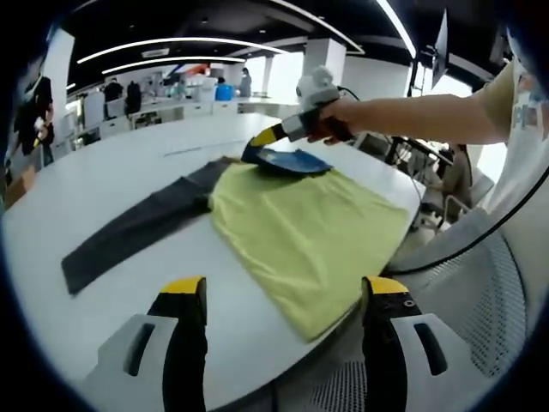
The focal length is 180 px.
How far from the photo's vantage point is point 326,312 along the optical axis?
0.164 m

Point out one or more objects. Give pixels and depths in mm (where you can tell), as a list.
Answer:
- mesh chair [480, 301]
- black cable [480, 240]
- yellow-green shirt [300, 227]: 267 mm
- dark grey flat strip [137, 227]: 208 mm
- white table [111, 177]

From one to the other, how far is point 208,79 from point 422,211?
324.8 cm

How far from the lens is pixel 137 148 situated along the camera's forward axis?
1.575 ft

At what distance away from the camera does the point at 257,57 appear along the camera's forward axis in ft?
15.911

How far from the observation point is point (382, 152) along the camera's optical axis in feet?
7.829

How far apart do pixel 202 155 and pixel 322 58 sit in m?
4.253

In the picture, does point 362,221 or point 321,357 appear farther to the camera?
point 362,221

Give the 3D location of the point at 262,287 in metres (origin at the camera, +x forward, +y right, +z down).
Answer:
(0.185, -0.021, 0.092)

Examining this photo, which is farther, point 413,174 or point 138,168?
point 413,174

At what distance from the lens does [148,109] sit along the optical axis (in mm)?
1713

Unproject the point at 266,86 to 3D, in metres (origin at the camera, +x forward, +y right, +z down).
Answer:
(5.041, -0.520, -3.826)

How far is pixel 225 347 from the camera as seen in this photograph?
12.3 centimetres

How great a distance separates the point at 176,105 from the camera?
74.45 inches

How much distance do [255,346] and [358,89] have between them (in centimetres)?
510.6

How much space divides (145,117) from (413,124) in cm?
544.4

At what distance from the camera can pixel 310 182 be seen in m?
0.389

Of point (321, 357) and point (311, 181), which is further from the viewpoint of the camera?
point (311, 181)
